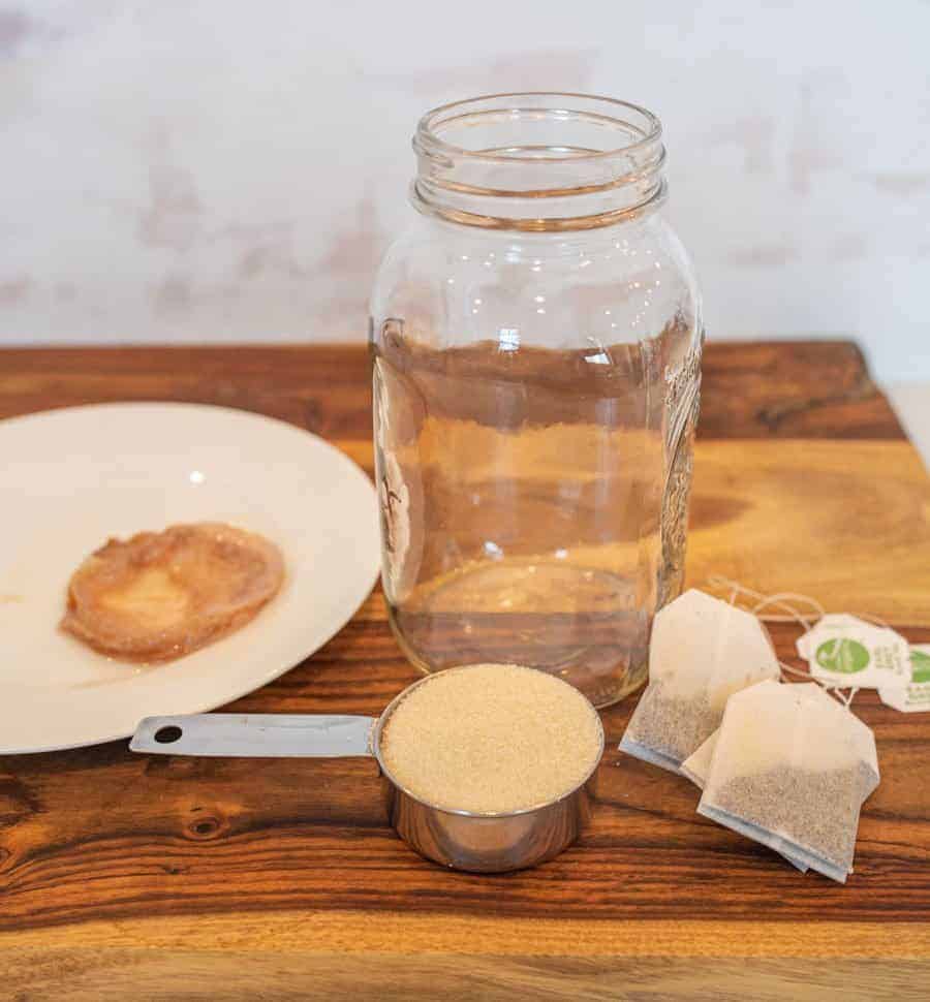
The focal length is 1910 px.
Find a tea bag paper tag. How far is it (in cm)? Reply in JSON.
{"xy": [856, 654], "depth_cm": 66.4}
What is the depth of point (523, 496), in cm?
73.0
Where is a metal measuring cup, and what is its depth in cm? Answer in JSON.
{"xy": [402, 805], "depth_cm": 57.3}
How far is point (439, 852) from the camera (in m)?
0.574
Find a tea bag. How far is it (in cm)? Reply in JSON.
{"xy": [793, 774], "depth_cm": 58.0}
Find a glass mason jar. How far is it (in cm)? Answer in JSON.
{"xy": [536, 392], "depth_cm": 68.3}
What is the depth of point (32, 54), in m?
0.865
